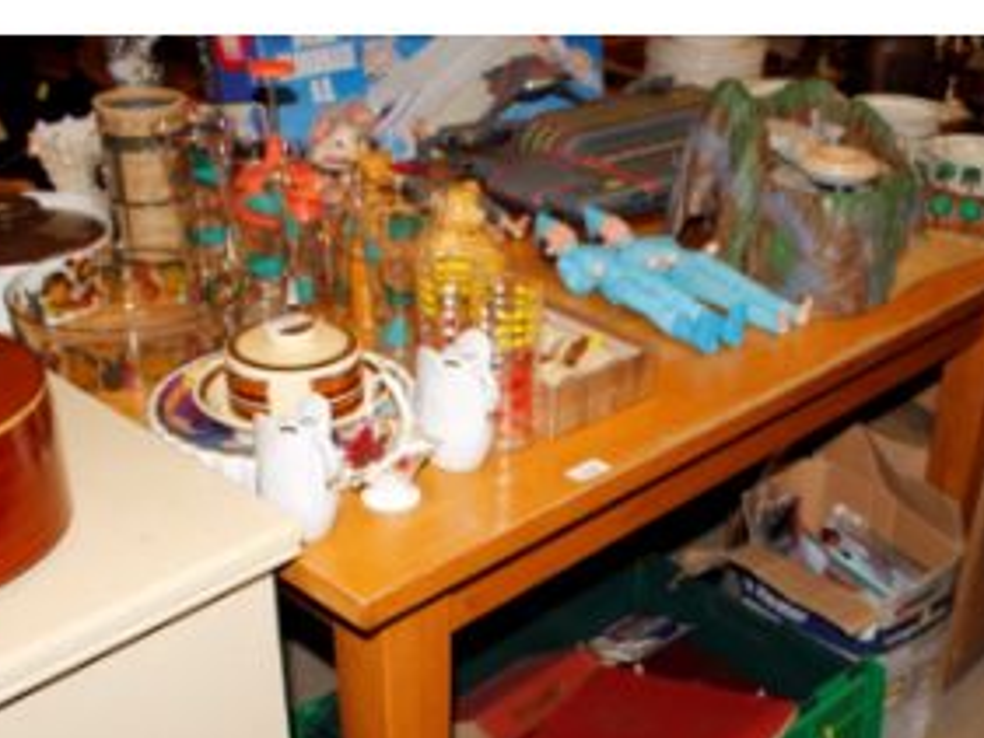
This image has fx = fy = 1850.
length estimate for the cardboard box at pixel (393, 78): 0.47 m.
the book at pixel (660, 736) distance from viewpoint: 2.17 m.
